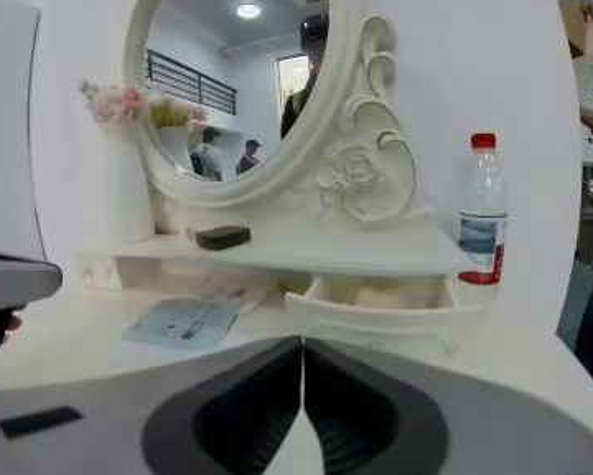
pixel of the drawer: (371, 297)
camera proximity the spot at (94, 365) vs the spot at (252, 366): spot at (252, 366)
